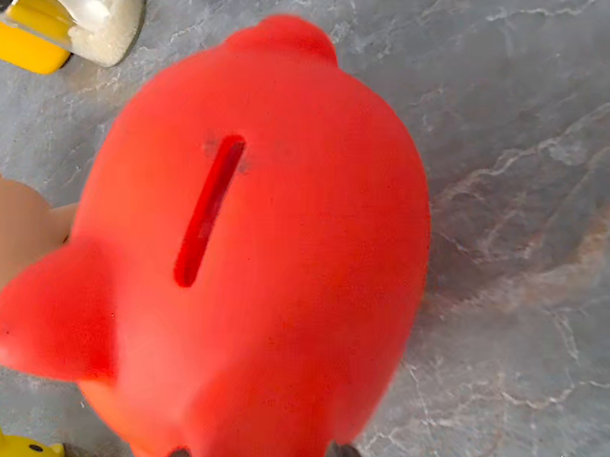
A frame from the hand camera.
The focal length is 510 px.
Need depth of point column 209, row 68 from the camera.
1: 2.7 cm
2: 12.1 cm
3: 5.7 cm
4: 25.7 cm
Answer: 2: 12.1 cm
Which one is more distant from the lens: point column 405, row 426 or point column 160, row 264?
1: point column 160, row 264
2: point column 405, row 426
Answer: 2: point column 405, row 426
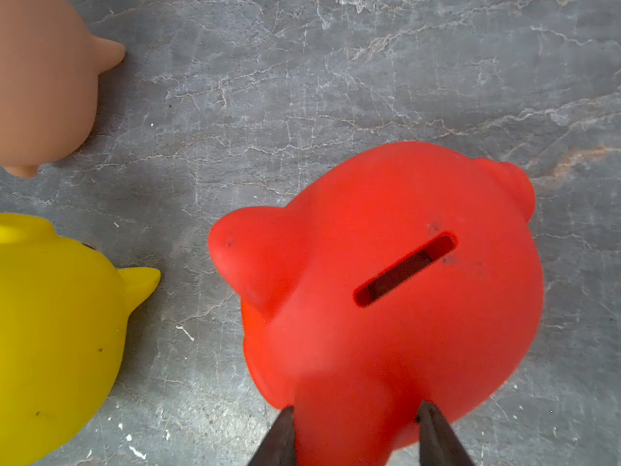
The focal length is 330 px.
Need depth of point column 356, row 302 from the camera.
1: 8.8 cm
2: 4.9 cm
3: 2.8 cm
Answer: 1: 8.8 cm
Which one is more distant from the lens: point column 13, row 196 or point column 489, row 139?
1: point column 13, row 196
2: point column 489, row 139
Answer: 1: point column 13, row 196
